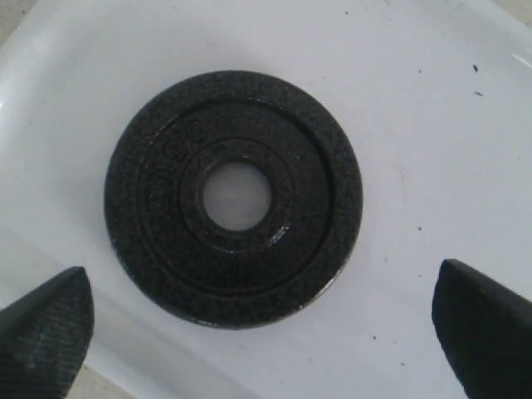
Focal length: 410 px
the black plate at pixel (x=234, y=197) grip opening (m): 0.090
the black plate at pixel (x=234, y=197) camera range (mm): 153
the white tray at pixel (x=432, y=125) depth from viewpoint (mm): 168
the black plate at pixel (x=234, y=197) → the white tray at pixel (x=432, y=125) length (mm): 86
